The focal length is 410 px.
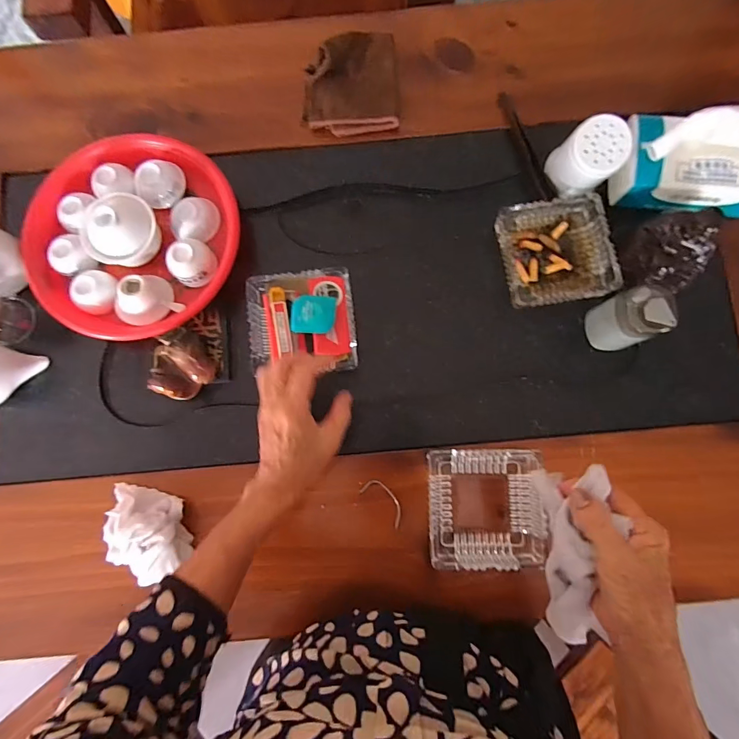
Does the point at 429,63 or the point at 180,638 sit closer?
the point at 180,638

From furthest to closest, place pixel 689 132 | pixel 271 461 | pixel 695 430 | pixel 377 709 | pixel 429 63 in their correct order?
pixel 429 63, pixel 695 430, pixel 689 132, pixel 271 461, pixel 377 709

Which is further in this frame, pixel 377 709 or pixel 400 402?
pixel 400 402

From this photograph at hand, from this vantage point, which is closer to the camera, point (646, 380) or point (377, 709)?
point (377, 709)

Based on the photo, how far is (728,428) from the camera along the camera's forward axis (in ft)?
1.539

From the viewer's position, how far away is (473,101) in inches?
20.85

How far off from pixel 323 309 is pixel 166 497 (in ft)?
0.906

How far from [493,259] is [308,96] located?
31.7 centimetres

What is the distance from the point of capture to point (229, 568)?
321 millimetres

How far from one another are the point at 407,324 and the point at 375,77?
324 mm

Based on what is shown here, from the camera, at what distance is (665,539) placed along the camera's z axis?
0.980ft

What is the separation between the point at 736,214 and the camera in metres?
0.472

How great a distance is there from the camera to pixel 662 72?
54.5cm

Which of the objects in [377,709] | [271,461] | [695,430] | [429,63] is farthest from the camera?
[429,63]

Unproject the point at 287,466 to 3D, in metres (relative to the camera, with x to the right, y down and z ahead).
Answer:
(-0.070, 0.083, 0.346)

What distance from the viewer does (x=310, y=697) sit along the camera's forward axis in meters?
0.280

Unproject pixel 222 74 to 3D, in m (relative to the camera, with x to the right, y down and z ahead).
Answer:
(-0.196, -0.392, 0.539)

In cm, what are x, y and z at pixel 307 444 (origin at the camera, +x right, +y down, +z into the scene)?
(-5.4, 6.5, 35.2)

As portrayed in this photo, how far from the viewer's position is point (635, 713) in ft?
0.936

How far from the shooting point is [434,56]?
0.535 metres

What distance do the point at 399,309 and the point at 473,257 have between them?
0.115 metres

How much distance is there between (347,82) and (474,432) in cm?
46.9

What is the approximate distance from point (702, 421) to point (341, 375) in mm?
425
